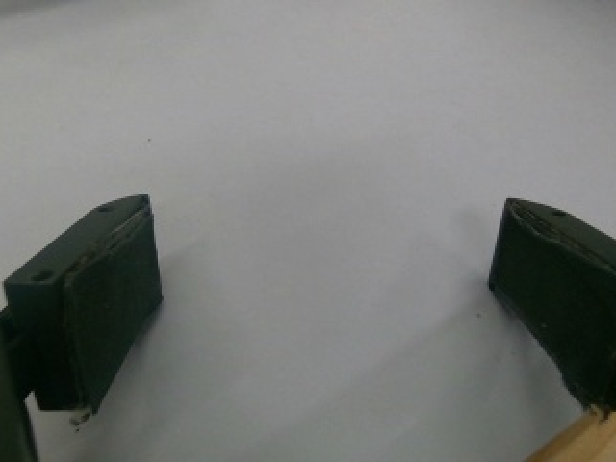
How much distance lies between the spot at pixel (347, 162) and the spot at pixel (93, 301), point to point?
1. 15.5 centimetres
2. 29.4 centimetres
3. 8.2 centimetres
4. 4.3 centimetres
3. 8.2 centimetres
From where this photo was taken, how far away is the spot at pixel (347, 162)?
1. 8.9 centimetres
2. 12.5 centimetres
2. 12.5 centimetres
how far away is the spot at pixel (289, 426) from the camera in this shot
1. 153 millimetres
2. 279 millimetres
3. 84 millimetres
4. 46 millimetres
3. 84 millimetres
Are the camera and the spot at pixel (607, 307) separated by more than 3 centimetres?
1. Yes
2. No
1. Yes
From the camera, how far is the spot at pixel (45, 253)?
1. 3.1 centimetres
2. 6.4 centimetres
2. 6.4 centimetres
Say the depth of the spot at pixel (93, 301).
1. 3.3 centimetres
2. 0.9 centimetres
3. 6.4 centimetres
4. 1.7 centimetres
3. 6.4 centimetres
